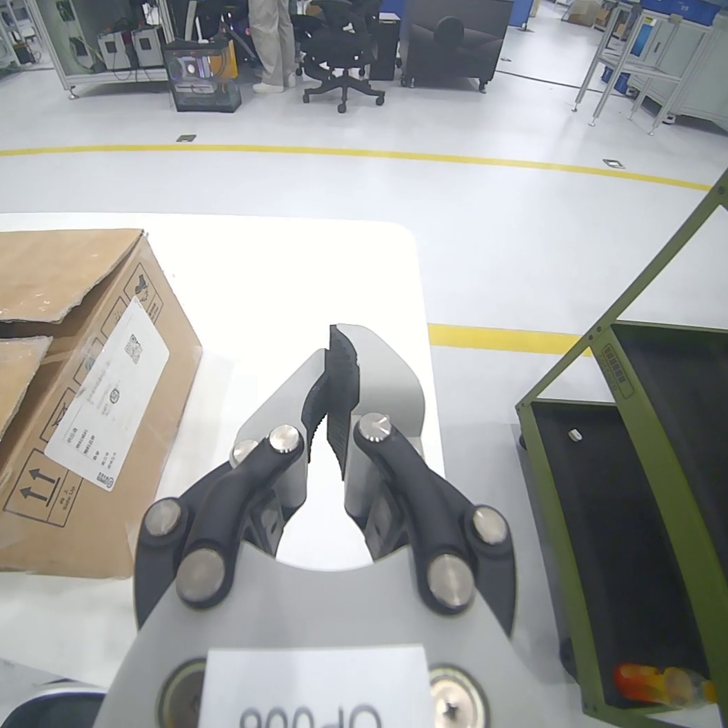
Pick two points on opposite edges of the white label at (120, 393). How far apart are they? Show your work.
True size ~ 12.3 cm
Edges: (75, 473), (156, 331)
Size in the image = sqrt((156 - 75)**2 + (473 - 331)**2) = 163 px
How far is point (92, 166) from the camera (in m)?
1.952
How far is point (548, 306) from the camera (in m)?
1.263
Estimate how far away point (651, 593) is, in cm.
60.6
